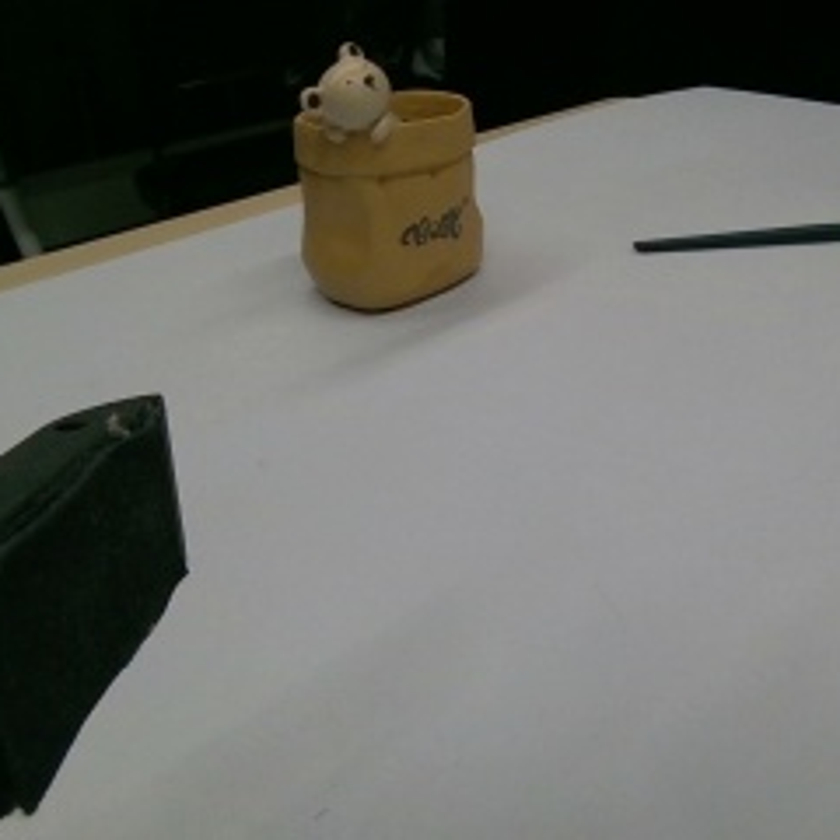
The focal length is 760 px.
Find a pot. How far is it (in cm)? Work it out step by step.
Position in the image: (390, 197)
Edges: (379, 69), (396, 306)
Size in pixels = sqrt((396 - 379)^2 + (306 - 69)^2) = 238 px
Actual size: about 9.5 cm
Depth = focal length * actual size / size in pixels = 760 * 9.5 / 238 = 30.3 cm
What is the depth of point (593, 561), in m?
0.207
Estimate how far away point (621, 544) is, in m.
0.212
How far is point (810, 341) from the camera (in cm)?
29.9
